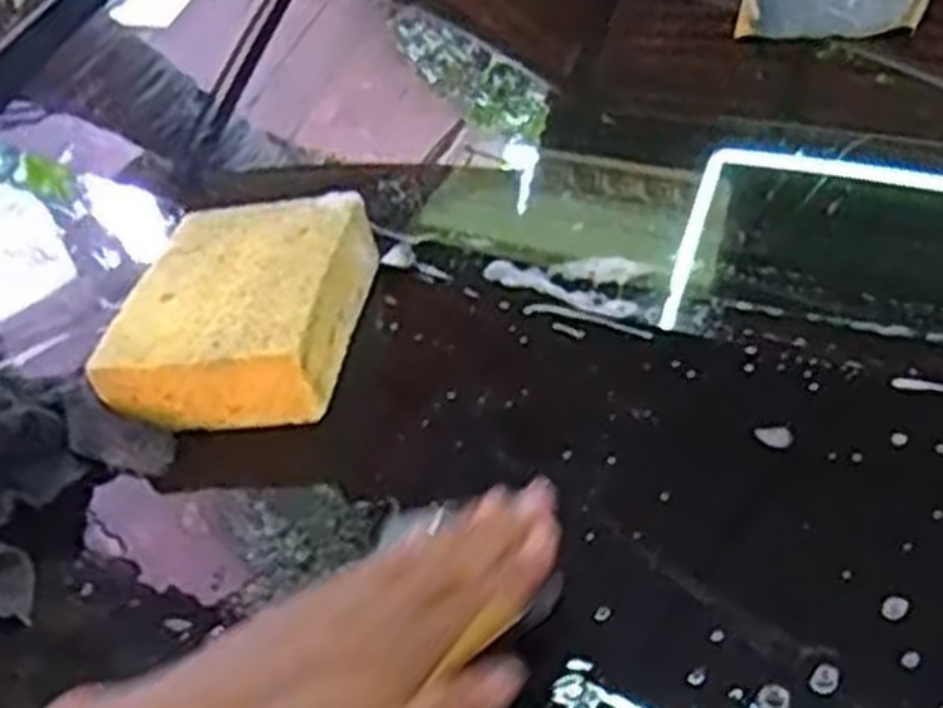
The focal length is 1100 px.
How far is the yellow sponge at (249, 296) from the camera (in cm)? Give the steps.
Opposite edges: (99, 399), (361, 197)
True size ≈ 17.4 cm
Size in the image = √((361 - 99)² + (399 - 197)²) = 331 px
Depth = focal length × true size / size in the image = 1100 × 17.4 / 331 = 57.8 cm
